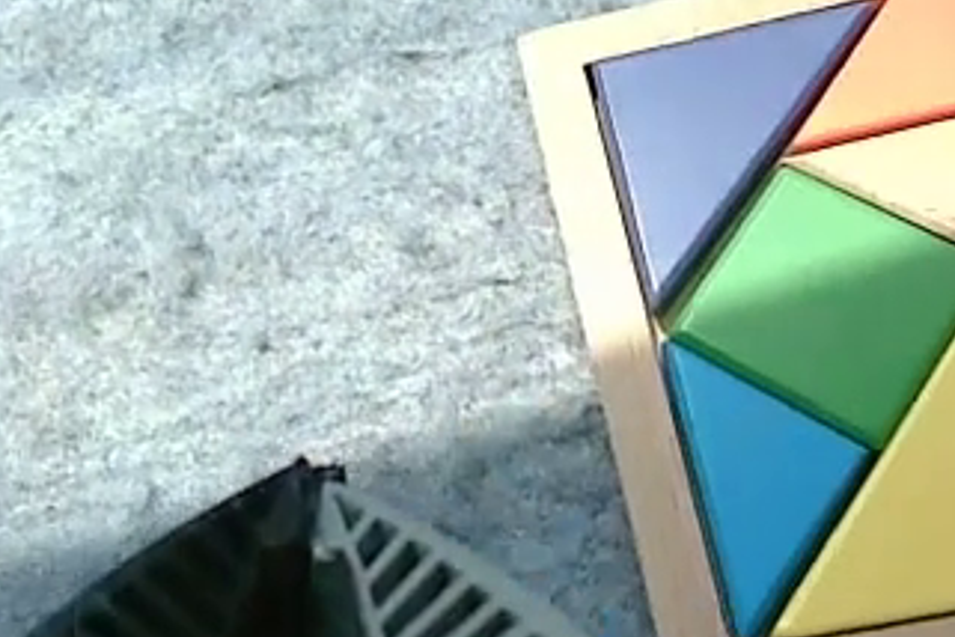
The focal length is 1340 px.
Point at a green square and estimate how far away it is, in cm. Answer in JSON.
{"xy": [837, 302], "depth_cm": 21.0}
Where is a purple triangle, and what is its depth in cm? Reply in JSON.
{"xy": [715, 114], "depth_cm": 23.2}
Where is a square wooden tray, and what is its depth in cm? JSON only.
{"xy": [596, 311], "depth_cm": 21.9}
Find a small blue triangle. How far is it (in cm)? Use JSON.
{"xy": [760, 486], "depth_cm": 20.0}
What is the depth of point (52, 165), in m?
0.27
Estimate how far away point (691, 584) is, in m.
0.20
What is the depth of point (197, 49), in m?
0.27
